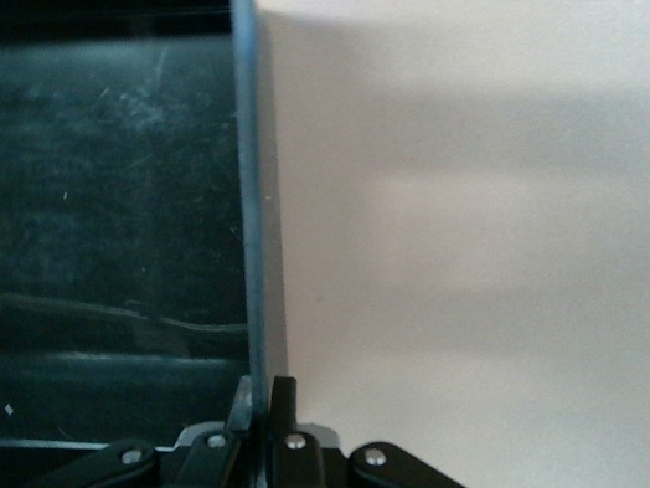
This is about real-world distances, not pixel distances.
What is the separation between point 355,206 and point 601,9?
118 mm

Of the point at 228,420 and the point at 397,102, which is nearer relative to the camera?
the point at 228,420

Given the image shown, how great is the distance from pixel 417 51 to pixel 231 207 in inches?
4.03

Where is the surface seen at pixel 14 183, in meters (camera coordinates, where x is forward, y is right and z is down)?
(0.214, -0.145, -0.028)

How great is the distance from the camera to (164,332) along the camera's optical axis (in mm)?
237

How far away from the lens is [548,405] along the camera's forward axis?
0.250m

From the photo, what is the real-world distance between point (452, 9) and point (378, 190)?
0.075 meters

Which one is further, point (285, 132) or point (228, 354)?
point (228, 354)

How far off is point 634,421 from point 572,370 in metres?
0.048

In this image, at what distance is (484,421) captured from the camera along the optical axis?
0.255m

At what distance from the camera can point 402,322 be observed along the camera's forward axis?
0.765 ft

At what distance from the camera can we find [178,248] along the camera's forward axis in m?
0.224

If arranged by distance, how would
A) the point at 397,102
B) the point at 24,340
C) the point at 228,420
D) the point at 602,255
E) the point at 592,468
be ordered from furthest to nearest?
the point at 592,468
the point at 24,340
the point at 602,255
the point at 397,102
the point at 228,420

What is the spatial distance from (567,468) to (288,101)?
24.2 cm

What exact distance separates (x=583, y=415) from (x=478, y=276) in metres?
0.100

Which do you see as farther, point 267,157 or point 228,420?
point 267,157

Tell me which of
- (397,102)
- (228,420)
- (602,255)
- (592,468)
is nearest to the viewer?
(228,420)

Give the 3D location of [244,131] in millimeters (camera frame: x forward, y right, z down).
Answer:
(104, -18, -25)

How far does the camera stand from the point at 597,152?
200mm

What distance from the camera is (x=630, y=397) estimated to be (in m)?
0.248

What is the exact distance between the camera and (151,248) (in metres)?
0.224

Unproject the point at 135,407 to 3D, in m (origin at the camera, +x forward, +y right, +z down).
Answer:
(0.247, -0.099, 0.086)

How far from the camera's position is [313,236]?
0.711 ft
